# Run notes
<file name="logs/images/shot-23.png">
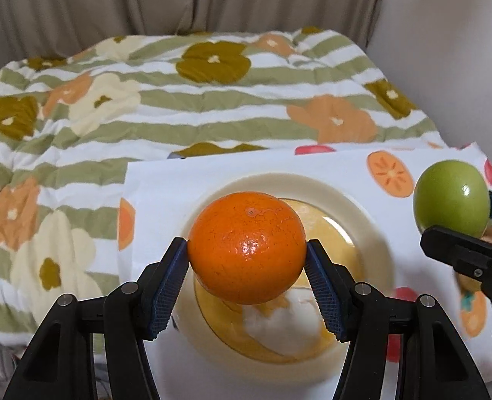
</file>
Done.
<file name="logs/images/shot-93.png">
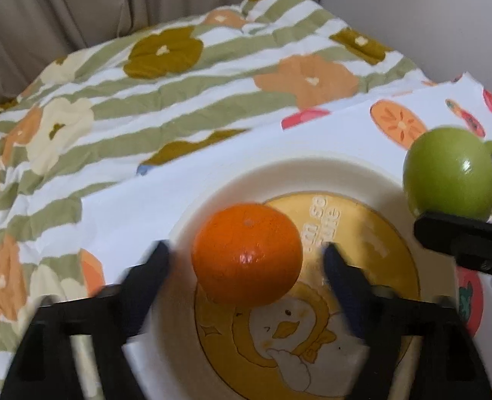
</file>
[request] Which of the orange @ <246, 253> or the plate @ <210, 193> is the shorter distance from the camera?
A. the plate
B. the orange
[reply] B.
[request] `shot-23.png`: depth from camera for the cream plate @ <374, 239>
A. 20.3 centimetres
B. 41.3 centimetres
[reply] A.
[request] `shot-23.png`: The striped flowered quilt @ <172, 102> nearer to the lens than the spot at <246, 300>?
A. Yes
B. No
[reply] B.
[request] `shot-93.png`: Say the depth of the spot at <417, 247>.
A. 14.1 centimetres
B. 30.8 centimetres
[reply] A.
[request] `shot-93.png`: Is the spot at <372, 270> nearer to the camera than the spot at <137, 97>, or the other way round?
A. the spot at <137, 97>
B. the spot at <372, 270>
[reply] B.
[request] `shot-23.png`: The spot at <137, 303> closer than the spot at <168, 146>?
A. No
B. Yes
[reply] B.
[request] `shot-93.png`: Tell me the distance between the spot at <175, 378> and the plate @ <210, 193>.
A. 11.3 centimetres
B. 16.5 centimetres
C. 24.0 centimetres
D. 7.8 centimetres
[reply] A.
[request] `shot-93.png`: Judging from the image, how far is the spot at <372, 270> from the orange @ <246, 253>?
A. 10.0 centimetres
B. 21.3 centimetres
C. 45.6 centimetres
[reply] A.
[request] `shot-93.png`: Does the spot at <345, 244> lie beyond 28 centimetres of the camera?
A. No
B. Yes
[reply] A.
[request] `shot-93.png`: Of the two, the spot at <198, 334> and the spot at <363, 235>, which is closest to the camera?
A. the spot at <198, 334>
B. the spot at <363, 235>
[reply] A.
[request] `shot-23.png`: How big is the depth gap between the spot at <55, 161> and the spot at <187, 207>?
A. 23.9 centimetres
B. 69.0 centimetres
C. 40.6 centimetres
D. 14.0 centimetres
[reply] A.
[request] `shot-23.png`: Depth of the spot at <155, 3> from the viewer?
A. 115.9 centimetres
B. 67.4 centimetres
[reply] B.
